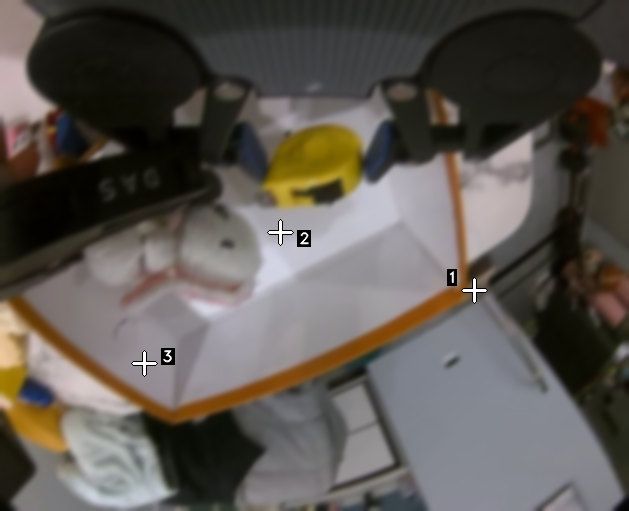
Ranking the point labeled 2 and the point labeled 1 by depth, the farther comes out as the point labeled 1.
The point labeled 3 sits 232 mm from the camera.
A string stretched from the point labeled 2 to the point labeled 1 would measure 1571 mm.
